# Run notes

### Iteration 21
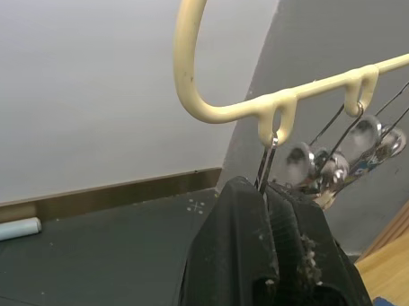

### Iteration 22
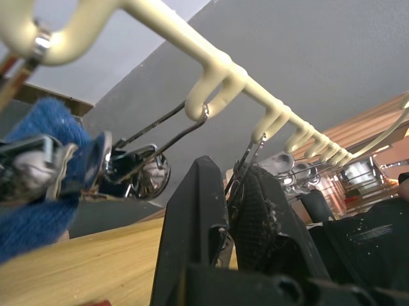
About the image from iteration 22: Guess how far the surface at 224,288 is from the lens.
Approx. 4.6 cm.
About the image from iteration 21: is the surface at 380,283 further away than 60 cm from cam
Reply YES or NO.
NO.
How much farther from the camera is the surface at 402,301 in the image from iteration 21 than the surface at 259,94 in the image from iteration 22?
23.8 cm.
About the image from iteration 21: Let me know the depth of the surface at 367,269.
Approx. 38.6 cm.
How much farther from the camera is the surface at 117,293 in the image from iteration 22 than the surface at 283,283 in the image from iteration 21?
25.9 cm.
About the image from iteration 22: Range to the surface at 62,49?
Approx. 8.1 cm.
